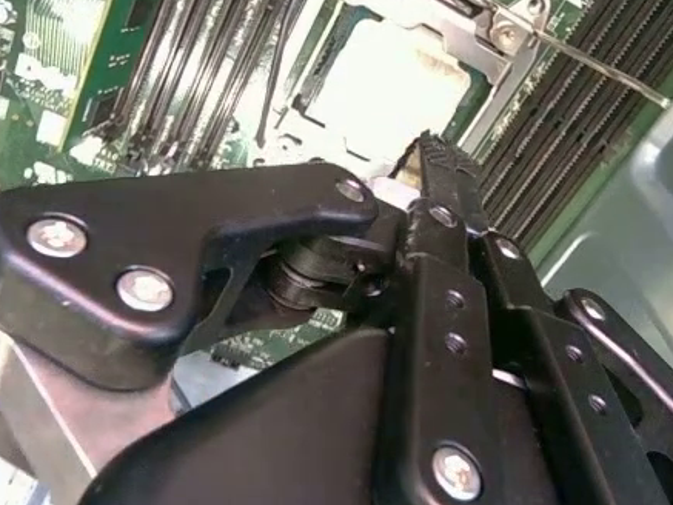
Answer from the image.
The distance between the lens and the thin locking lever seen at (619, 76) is 20 cm.
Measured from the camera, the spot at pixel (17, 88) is 21 cm away.
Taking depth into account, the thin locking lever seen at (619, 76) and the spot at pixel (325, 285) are 15 cm apart.
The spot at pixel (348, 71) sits 20 cm from the camera.
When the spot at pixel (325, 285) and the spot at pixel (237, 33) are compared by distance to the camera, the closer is the spot at pixel (325, 285).
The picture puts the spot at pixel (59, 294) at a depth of 7 cm.
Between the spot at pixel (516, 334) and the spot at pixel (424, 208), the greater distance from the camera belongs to the spot at pixel (424, 208).
